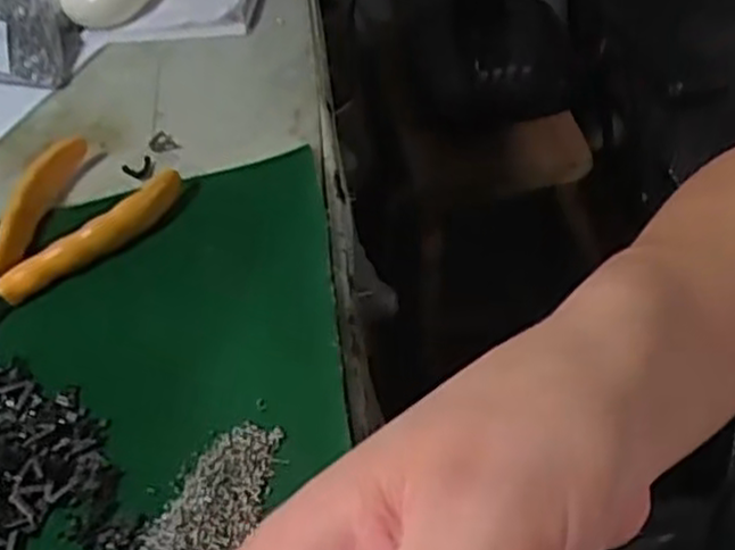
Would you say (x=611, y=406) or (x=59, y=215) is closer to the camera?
(x=611, y=406)

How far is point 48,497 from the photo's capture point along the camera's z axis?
34.1 cm

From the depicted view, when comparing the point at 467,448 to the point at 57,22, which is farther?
the point at 57,22

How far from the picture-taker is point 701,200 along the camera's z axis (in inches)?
10.82

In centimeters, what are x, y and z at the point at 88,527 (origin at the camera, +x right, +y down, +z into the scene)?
(-10.3, 9.6, 32.9)

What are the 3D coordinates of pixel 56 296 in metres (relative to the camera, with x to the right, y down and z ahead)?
(-0.143, 0.011, 0.421)

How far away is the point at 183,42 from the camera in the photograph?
1.839ft

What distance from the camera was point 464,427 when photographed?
0.149m

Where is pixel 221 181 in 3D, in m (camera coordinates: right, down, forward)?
(-0.074, -0.049, 0.460)

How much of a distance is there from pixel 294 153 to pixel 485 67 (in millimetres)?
657

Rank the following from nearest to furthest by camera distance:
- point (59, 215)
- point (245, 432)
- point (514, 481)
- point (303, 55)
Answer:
point (514, 481) < point (245, 432) < point (59, 215) < point (303, 55)

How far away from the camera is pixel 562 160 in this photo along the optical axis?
0.984 m

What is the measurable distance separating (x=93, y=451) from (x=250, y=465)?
6.8cm

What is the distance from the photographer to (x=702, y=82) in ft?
4.571

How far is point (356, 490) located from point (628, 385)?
0.059 metres

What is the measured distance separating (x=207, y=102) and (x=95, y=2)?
11.7 cm

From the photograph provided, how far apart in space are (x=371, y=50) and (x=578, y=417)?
0.926 m

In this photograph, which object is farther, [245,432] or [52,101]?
[52,101]

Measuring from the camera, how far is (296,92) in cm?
50.7

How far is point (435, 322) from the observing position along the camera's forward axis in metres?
1.134

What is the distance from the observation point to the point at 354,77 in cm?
98.9

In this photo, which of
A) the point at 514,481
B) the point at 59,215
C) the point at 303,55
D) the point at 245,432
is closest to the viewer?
the point at 514,481

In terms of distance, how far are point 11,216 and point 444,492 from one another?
36.8 cm
